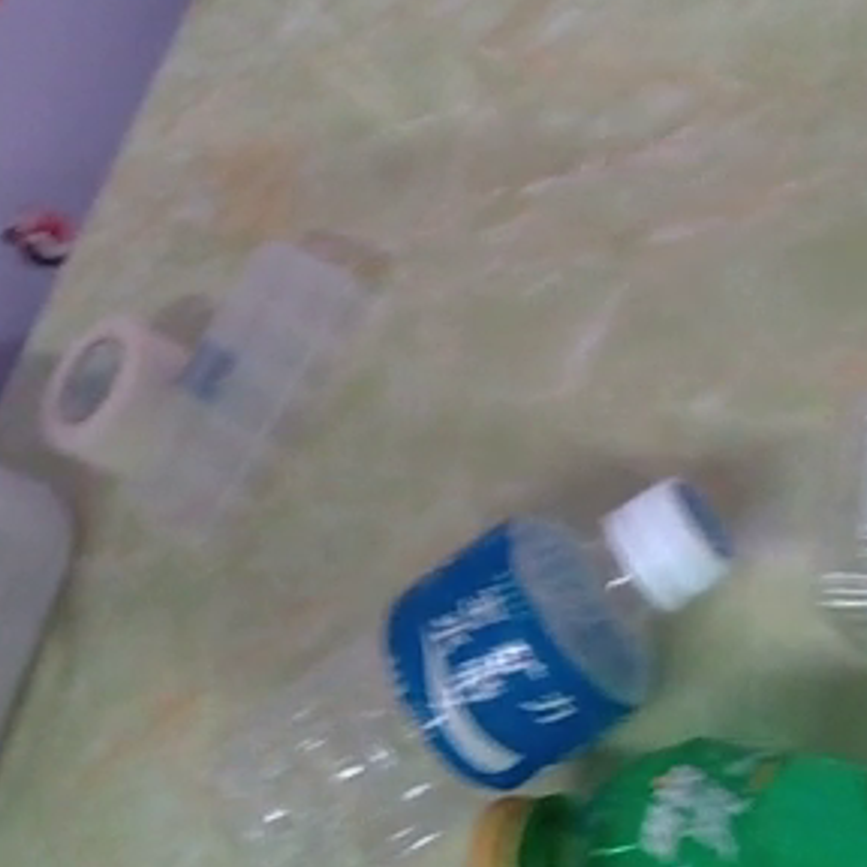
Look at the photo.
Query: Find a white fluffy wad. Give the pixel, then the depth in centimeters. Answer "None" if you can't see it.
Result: None
